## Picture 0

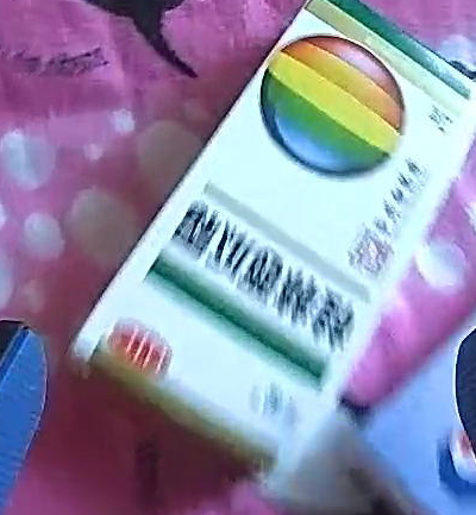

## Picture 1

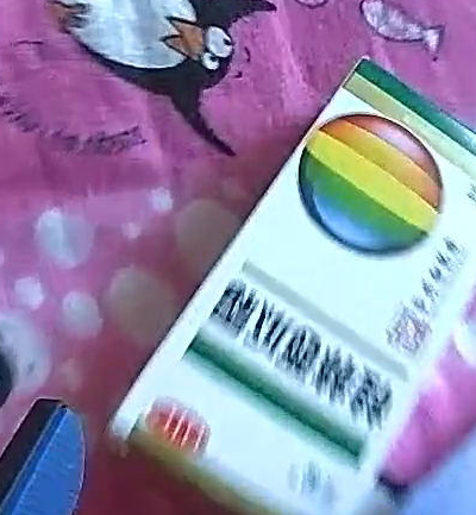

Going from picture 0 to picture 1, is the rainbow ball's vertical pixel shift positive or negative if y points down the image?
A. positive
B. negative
A.

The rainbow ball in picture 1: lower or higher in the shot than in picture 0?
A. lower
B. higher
A.

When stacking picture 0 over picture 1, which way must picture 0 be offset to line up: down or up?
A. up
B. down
B.

